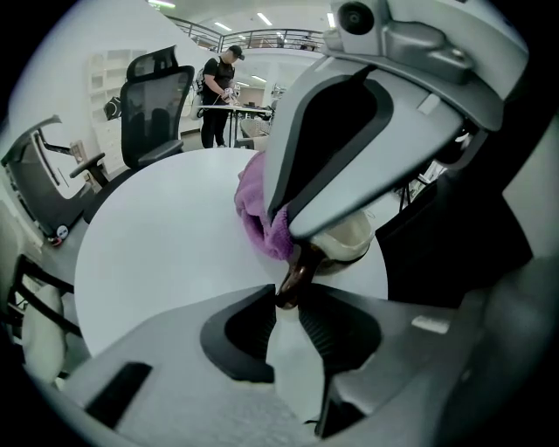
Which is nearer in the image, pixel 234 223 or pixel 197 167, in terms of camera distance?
pixel 234 223

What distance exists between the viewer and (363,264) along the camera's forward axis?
0.560 feet

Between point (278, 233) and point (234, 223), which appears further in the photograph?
point (234, 223)

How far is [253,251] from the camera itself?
159mm

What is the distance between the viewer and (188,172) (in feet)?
0.746

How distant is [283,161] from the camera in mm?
86

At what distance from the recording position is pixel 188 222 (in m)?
0.159

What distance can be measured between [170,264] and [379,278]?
0.272 metres

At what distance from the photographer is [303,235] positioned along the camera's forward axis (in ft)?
0.276

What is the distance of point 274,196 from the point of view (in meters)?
0.090

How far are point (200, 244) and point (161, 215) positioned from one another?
84 millimetres

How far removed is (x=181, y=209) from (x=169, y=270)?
0.314 feet

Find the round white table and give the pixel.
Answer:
(148, 253)

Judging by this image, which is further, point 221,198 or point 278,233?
point 221,198

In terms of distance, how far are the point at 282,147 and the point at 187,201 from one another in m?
0.182

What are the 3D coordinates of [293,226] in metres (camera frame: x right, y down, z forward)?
(0.005, 0.003, 0.084)

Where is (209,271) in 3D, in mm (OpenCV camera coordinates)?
(-82, 55, 128)

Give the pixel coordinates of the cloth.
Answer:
(259, 217)

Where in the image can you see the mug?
[355, 244]

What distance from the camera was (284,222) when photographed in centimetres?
8.4
